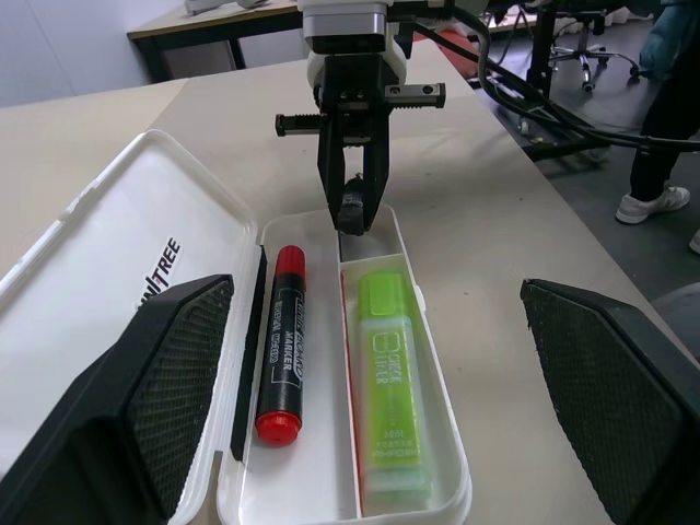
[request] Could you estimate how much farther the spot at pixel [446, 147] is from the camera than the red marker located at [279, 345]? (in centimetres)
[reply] ~17.6 cm.
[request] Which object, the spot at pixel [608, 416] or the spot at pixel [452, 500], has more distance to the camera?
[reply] The spot at pixel [452, 500].
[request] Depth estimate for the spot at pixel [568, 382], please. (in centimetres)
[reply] ~8.2 cm.
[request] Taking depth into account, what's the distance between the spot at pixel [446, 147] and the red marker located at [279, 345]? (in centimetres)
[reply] ~25.2 cm.
